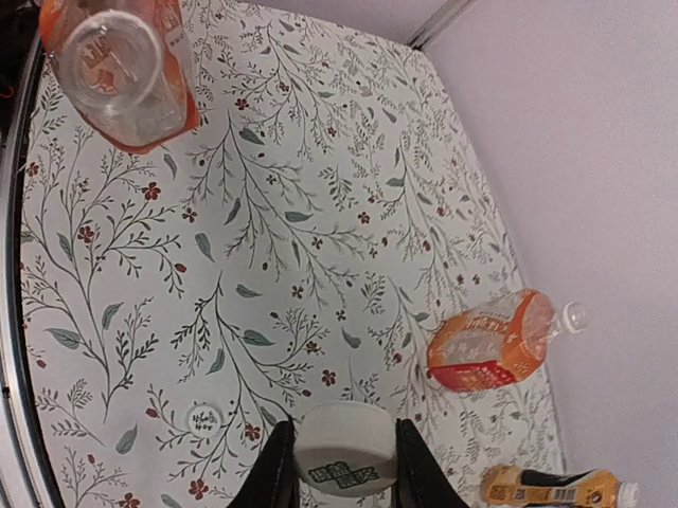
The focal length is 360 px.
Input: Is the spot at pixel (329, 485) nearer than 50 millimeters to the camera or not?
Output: no
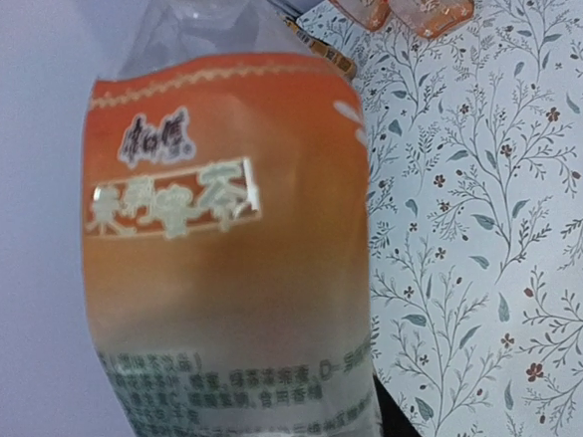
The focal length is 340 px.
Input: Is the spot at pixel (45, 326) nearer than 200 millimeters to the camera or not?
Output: no
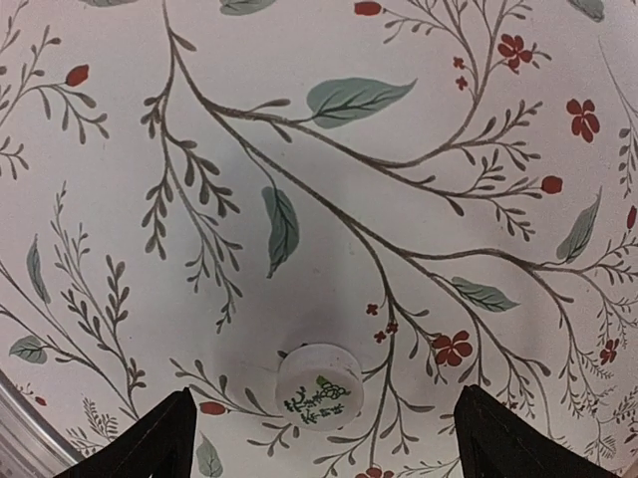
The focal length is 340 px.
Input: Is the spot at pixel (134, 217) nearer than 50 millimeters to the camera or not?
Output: no
